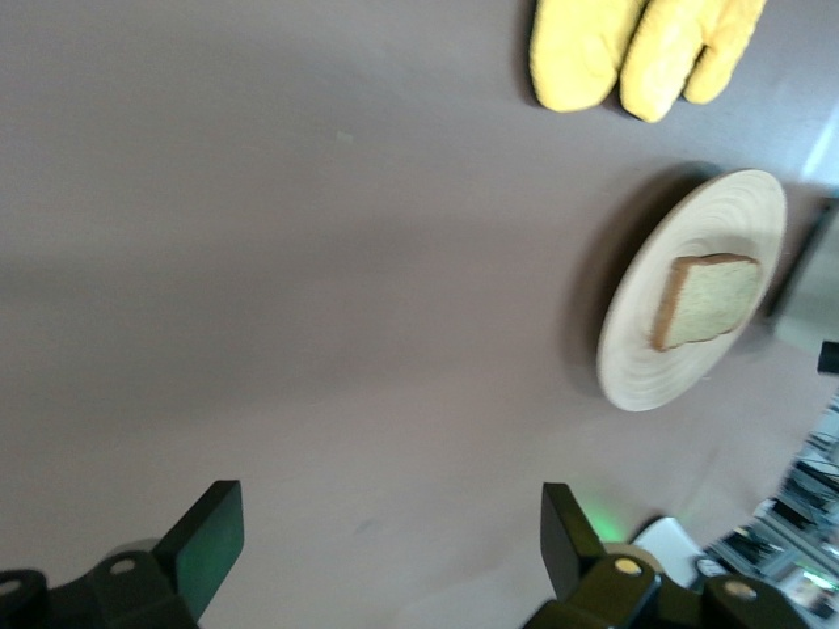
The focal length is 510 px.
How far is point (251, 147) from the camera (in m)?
0.30
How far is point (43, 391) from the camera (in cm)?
29.7
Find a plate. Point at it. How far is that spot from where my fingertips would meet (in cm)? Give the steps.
Where the fingertips would meet: pixel (391, 512), depth ~ 16.4 cm
Plate: pixel (736, 212), depth ~ 56.6 cm
Forward = object depth - fingertip depth = 56.6 - 16.4 = 40.2 cm
Right of the fingertips ~ 36.2 cm
Down from the fingertips ~ -18.3 cm
Distance = sqrt(forward**2 + right**2 + down**2) = sqrt(40.2**2 + 36.2**2 + (-18.3)**2) = 57.1 cm
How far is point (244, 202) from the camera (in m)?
0.31
